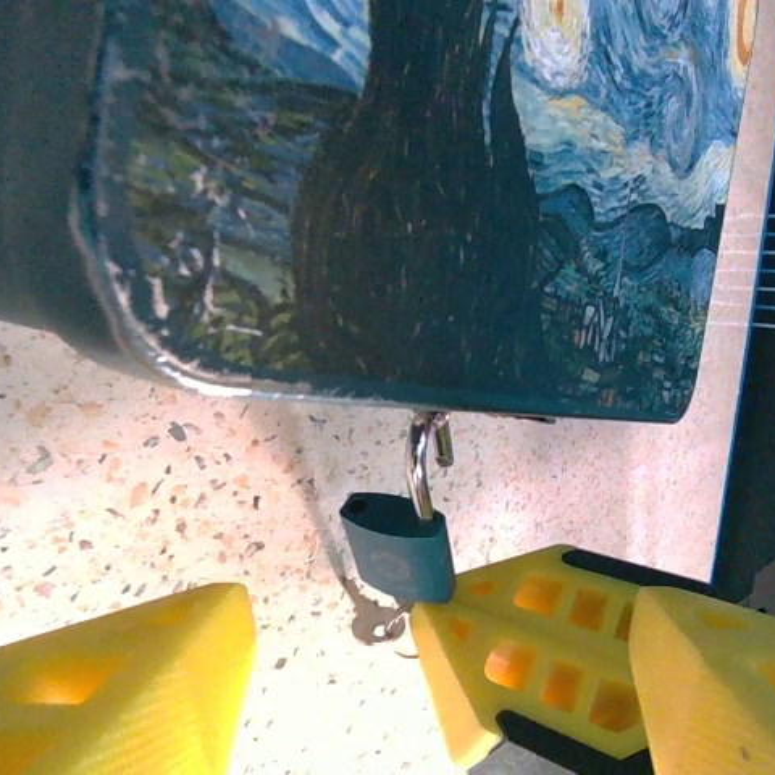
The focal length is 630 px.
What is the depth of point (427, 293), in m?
0.08
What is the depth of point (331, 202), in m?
0.06
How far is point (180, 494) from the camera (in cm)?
13.7
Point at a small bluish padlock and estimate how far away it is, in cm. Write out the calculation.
Position in the image: (397, 540)
Edges: (341, 509), (431, 507)
Apparent size = sqrt((431 - 341)^2 + (509 - 507)^2) = 90 px
Real size ≈ 2.1 cm
Depth = focal length * real size / apparent size = 630 * 2.1 / 90 = 14.7 cm
